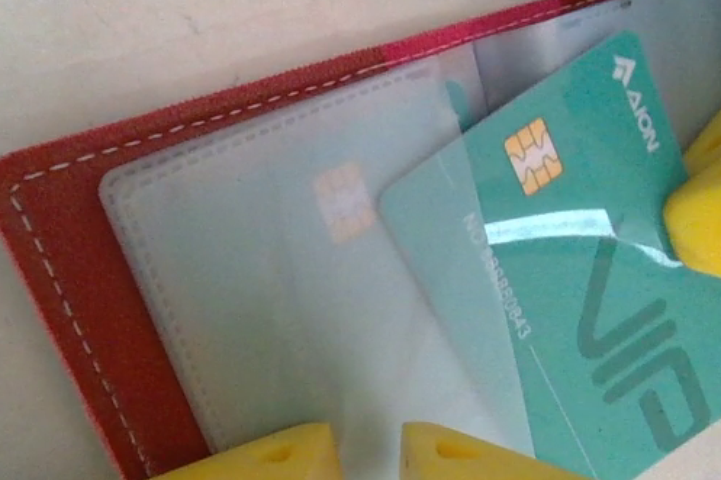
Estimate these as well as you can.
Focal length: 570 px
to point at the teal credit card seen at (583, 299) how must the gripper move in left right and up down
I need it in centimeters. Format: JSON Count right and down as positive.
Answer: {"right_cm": 4.1, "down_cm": -1.6}
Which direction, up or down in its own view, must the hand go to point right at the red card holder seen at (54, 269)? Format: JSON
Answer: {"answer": "up"}
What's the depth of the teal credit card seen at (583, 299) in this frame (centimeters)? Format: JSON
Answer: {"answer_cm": 10.5}
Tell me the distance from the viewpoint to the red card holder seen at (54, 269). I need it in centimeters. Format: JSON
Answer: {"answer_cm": 7.3}
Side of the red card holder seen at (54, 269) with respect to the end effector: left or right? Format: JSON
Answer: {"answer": "left"}
